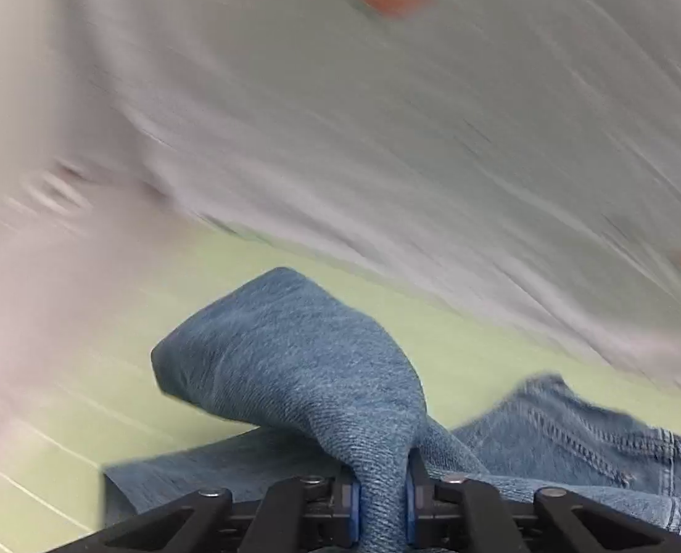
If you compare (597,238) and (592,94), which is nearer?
(592,94)

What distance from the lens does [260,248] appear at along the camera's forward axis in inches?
20.59

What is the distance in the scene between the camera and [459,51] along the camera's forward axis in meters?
0.426

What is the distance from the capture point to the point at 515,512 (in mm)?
81

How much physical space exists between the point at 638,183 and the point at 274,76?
1.416ft

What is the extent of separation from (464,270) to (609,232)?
0.602 ft

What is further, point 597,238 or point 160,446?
point 597,238

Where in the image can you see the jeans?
(631,476)

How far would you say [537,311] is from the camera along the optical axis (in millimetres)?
518

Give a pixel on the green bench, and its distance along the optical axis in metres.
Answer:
(477,346), 0.462 metres

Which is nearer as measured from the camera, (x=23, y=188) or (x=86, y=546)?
(x=86, y=546)

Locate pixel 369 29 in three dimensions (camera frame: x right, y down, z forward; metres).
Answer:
(0.024, -0.267, 0.440)

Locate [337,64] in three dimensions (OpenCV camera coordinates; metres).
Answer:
(-0.008, -0.240, 0.478)

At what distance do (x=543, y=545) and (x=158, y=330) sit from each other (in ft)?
1.227

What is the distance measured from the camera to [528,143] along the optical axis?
45.9 centimetres

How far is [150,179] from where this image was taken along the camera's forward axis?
1.965ft

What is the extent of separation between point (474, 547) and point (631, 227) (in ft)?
1.665

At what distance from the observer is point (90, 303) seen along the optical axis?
0.393 metres

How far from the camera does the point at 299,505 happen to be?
83 millimetres
